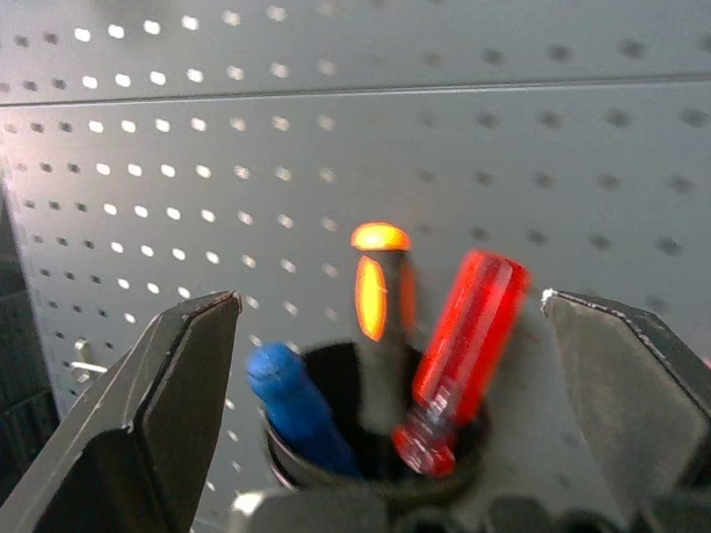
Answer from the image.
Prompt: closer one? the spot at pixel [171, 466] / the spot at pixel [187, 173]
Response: spot at pixel [171, 466]

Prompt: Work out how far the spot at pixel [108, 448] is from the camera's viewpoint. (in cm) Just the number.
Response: 6.1

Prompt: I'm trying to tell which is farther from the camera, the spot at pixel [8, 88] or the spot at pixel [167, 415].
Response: spot at pixel [8, 88]

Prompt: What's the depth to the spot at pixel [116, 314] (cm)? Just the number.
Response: 35.4

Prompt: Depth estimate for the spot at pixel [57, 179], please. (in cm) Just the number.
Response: 31.9

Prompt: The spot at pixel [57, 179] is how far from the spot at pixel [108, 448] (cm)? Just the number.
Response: 32.4

